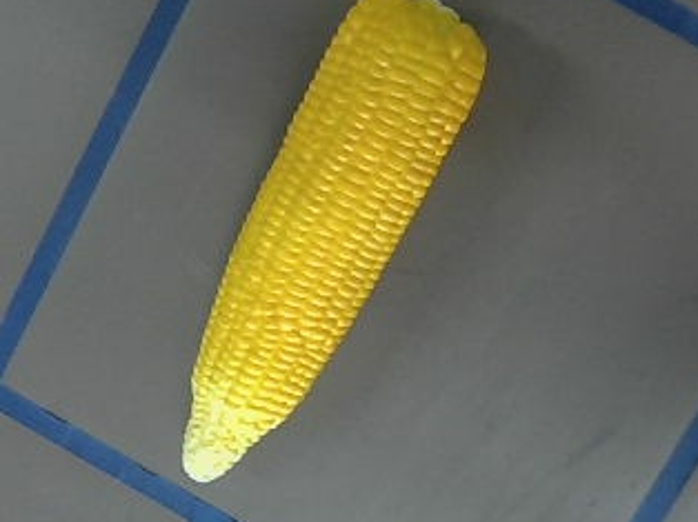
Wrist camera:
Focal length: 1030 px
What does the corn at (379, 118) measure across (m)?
~0.046 m
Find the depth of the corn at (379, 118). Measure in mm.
~317 mm
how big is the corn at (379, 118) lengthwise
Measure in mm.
~181 mm
